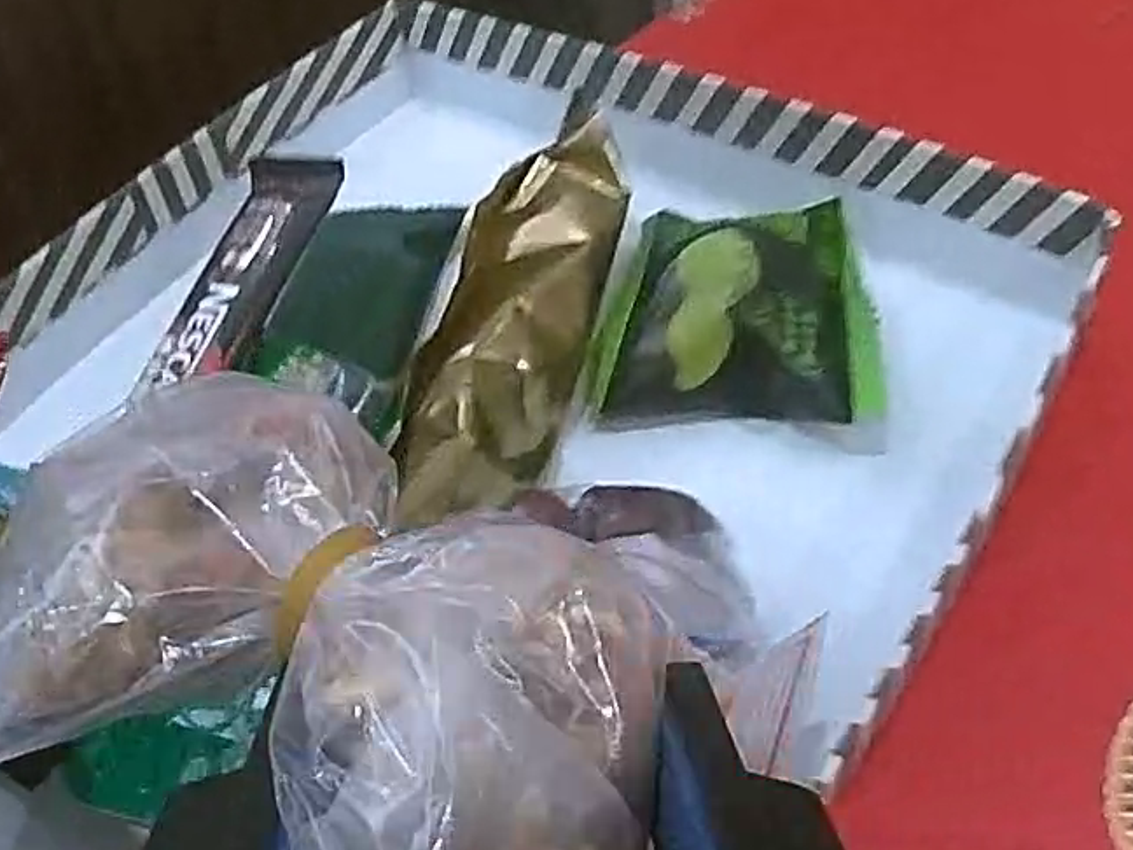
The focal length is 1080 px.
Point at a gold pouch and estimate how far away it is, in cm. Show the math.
Location: (520, 331)
Edges: (441, 306), (589, 347)
Size in the image = sqrt((589 - 441)**2 + (347 - 306)**2) = 154 px
Actual size ~ 3.3 cm
Depth = focal length * actual size / size in the image = 1080 * 3.3 / 154 = 23.1 cm
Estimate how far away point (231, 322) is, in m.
0.222
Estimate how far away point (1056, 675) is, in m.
0.184
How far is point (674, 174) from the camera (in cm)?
28.9
